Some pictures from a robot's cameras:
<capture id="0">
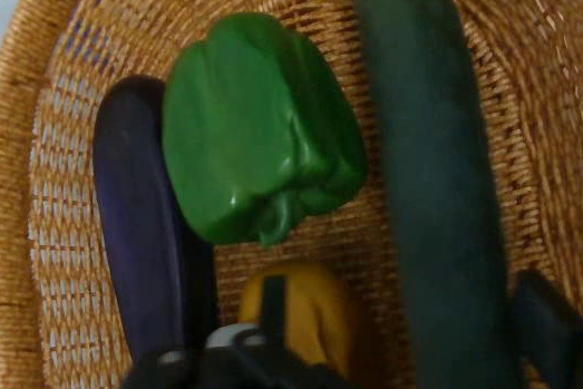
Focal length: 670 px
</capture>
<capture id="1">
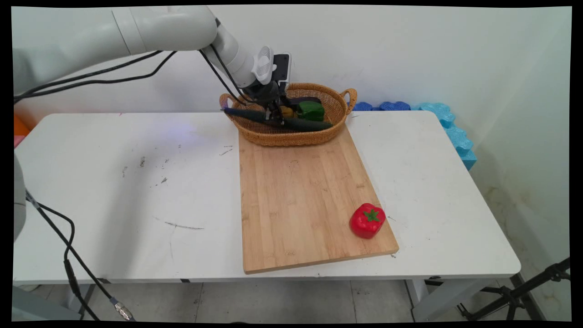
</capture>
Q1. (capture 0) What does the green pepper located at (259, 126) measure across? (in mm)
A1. 74 mm

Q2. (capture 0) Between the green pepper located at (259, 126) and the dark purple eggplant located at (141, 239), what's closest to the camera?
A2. the green pepper

